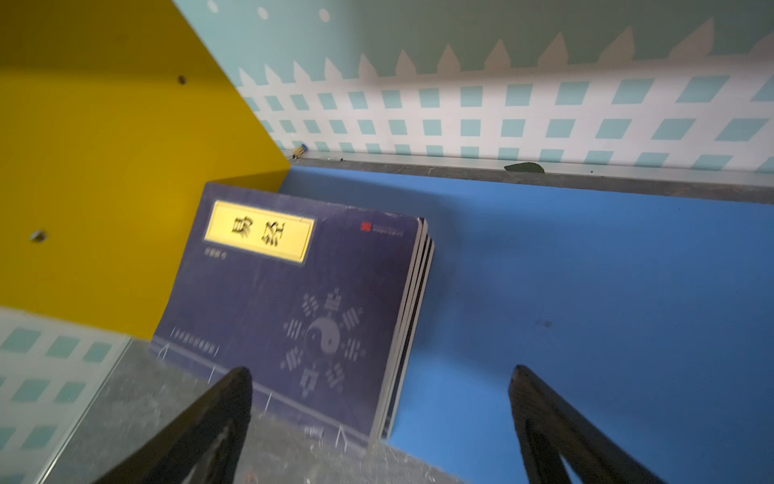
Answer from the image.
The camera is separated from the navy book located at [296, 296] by 19 centimetres.
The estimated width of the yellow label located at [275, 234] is 3 centimetres.
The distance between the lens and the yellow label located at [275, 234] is 21 centimetres.
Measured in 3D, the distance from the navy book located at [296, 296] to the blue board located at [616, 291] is 21 centimetres.
